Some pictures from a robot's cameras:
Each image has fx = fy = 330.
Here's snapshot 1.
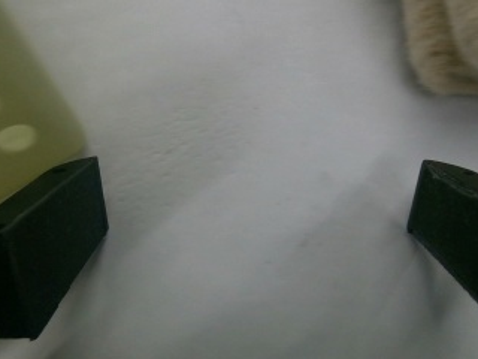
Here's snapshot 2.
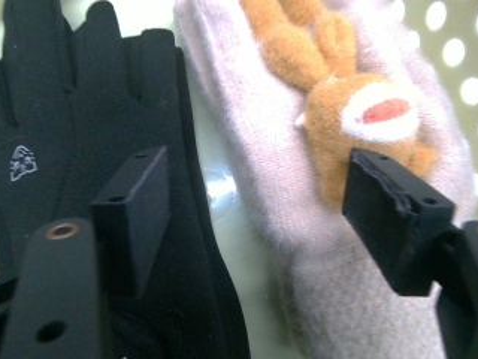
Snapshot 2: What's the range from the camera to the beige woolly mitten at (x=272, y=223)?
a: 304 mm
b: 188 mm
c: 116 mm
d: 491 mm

c

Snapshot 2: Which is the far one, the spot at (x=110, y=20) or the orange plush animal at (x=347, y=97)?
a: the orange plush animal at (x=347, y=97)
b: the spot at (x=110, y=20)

b

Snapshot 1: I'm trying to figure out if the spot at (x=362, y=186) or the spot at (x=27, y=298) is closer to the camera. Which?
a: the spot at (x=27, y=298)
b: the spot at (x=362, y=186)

a

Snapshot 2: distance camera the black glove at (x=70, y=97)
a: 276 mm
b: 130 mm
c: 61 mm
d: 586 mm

b

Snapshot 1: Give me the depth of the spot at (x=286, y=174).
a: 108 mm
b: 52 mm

a

